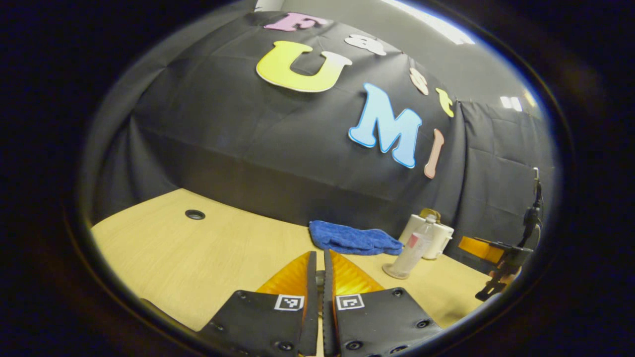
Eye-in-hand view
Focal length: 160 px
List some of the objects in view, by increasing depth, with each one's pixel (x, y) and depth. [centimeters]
- clear plastic bottle: [421, 238]; 31.3 cm
- blue towel: [342, 239]; 44.2 cm
- blue letter M: [377, 109]; 56.0 cm

